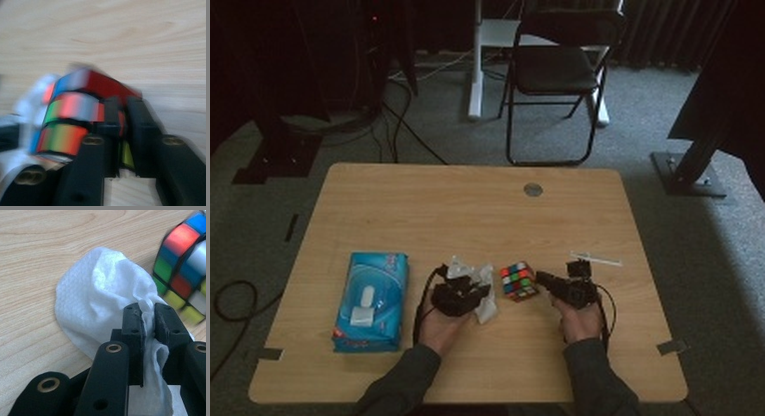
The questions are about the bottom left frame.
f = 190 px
What's the depth of the wipe at (94, 296) in this frame? 0.097 meters.
Please compute the straight-line distance between the point at (180, 219) and the wipe at (94, 296). 0.203 meters.
Is the point at (2, 400) or is the point at (124, 221) the farther one from the camera? The point at (124, 221).
